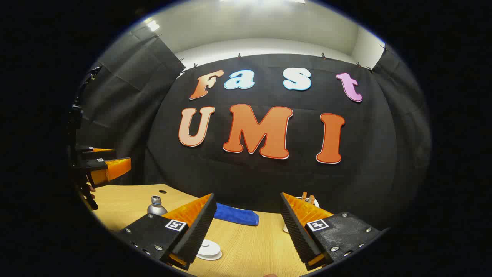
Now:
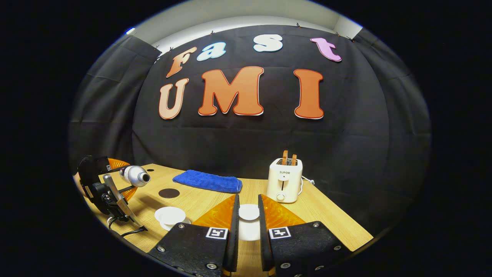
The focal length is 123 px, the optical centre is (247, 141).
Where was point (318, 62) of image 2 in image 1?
[342, 105]
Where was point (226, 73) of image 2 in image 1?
[255, 110]
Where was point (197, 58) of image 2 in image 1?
[224, 85]
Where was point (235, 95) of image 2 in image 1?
[263, 136]
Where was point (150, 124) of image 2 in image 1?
[167, 145]
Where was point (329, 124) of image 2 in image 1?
[344, 167]
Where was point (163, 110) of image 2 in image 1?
[184, 135]
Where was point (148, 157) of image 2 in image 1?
[160, 176]
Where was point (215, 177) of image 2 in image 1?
[233, 210]
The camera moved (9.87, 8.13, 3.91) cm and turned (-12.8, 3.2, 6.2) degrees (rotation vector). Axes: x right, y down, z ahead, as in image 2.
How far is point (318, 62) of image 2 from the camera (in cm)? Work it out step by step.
In image 1: (342, 105)
Lens distortion: too large to triangulate
Depth by eye: about 46.8 cm
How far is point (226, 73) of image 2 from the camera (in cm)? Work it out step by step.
In image 1: (255, 110)
Lens distortion: too large to triangulate
Depth by eye: about 61.4 cm
